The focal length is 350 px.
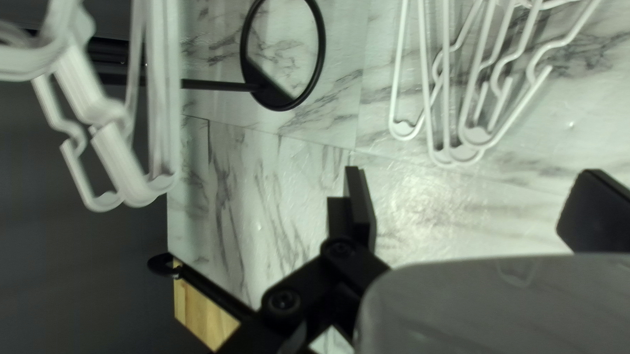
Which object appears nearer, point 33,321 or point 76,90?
point 76,90

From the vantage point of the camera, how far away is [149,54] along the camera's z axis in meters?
0.298

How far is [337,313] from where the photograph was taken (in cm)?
11.0

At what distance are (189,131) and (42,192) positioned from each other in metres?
0.311

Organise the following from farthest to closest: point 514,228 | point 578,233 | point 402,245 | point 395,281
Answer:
1. point 402,245
2. point 514,228
3. point 578,233
4. point 395,281

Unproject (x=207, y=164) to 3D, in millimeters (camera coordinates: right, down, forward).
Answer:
(-192, -40, 644)

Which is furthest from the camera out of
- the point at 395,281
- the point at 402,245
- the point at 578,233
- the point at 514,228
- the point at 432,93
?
the point at 402,245

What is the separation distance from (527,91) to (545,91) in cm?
1.3

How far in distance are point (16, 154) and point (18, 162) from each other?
0.014m

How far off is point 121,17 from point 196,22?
228 millimetres

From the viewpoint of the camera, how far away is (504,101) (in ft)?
1.024

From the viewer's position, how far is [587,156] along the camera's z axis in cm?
27.9

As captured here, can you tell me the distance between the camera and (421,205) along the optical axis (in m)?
0.384

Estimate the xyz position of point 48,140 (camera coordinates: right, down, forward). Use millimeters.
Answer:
(-504, -88, 680)

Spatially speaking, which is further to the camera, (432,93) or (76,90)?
(432,93)

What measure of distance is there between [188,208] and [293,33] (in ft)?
1.355

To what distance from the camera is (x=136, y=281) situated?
33.72 inches

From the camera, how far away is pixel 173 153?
333 millimetres

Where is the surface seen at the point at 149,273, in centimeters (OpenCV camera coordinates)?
(-40.5, 21.2, 87.9)

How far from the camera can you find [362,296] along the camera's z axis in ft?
0.303

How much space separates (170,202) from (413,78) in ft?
1.904

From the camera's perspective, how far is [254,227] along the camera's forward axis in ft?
1.919

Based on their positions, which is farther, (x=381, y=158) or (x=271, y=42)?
(x=271, y=42)
